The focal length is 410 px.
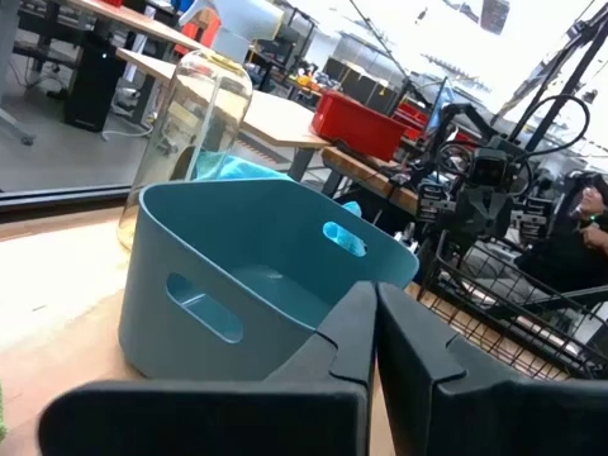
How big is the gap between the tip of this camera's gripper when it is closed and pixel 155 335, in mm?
218

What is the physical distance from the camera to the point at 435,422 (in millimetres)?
60

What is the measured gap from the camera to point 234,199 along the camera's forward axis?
1.352 feet

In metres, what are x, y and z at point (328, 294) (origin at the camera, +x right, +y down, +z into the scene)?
(0.031, 0.081, 0.500)

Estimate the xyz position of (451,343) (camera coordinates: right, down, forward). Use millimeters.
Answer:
(26, 20, 69)

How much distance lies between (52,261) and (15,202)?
0.252 ft

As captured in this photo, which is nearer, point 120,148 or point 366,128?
point 366,128

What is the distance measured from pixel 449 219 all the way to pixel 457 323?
19.4cm

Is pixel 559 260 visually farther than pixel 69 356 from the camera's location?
Yes

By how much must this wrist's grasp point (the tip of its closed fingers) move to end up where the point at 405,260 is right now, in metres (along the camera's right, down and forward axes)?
(0.094, 0.016, 0.339)

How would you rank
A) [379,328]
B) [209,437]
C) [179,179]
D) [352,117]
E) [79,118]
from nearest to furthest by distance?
[209,437] → [379,328] → [179,179] → [352,117] → [79,118]

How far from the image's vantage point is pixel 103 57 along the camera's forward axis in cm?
305.9

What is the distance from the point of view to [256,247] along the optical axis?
0.49m

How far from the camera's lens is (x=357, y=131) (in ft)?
6.62

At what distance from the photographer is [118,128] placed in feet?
11.37

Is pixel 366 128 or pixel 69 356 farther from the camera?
pixel 366 128

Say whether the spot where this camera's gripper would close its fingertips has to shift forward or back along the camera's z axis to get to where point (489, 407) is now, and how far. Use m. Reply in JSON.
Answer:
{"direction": "back", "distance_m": 0.064}

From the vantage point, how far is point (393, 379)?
84mm

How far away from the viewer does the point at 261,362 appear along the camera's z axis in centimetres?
24.2

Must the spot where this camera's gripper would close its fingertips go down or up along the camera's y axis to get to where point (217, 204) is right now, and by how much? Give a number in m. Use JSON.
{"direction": "up", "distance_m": 0.041}

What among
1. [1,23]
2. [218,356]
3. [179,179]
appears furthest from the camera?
[1,23]

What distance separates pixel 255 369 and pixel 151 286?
8.8 cm

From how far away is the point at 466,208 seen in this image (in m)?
0.55

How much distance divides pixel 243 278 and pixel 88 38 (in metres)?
3.37

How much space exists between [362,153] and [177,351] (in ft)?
6.05

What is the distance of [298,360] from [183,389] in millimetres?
31

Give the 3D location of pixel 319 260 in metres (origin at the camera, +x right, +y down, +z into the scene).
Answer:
(0.020, 0.039, 0.503)
